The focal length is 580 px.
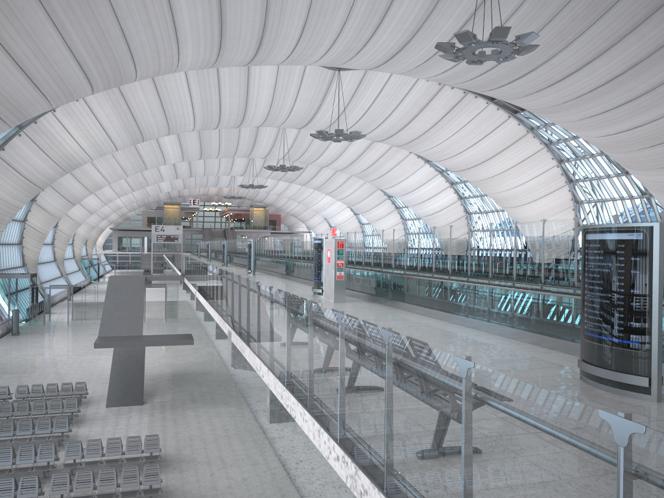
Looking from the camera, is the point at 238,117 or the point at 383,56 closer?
the point at 383,56

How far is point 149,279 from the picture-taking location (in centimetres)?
2839

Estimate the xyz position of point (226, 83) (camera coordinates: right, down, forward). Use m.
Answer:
(-7.45, -11.66, 40.65)

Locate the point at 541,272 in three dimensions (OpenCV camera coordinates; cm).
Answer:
(433, 48, 1192)

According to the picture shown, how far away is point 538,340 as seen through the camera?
9438 millimetres

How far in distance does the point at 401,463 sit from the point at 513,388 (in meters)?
1.32

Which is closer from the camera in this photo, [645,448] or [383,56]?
[645,448]

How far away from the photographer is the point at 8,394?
75.9ft

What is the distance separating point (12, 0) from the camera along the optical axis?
20507mm

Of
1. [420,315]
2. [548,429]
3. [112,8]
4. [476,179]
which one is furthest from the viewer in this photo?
[476,179]

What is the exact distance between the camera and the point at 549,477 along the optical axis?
7.08ft

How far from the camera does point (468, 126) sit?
47.4 m

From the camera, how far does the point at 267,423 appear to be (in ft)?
71.0

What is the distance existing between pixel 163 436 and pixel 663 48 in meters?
29.7

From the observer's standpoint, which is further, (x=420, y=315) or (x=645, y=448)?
(x=420, y=315)

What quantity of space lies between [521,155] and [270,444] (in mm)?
37967

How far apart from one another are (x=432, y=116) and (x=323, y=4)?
74.2 ft

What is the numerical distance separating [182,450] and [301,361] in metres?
14.4

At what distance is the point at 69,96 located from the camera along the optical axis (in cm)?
2692

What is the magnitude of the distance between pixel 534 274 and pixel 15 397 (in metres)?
20.6

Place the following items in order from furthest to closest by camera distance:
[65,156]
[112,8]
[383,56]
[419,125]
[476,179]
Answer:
[476,179]
[419,125]
[65,156]
[383,56]
[112,8]

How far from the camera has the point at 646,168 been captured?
3789cm

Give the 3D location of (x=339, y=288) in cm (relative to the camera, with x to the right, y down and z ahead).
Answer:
(21, 113, 1633)
